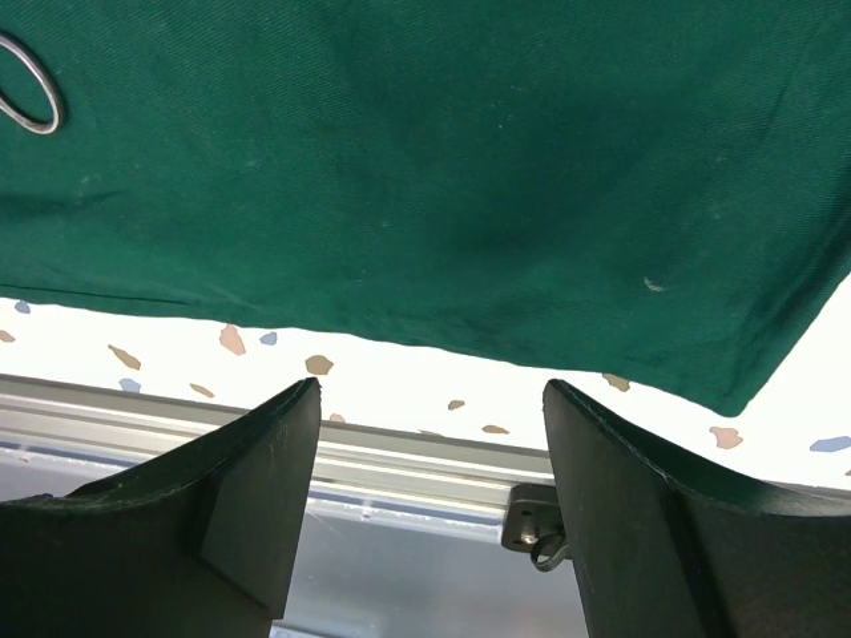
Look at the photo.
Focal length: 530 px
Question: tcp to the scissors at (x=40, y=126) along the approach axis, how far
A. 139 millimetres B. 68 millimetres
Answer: B

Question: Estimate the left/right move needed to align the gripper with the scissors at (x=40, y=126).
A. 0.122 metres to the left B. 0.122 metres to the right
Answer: A

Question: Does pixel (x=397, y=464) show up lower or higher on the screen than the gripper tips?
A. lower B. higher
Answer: A

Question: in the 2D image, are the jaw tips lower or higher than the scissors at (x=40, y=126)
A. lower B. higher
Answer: A

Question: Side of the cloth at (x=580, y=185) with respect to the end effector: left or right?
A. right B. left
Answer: A

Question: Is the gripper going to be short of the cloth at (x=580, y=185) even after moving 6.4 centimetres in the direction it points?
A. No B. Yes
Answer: A

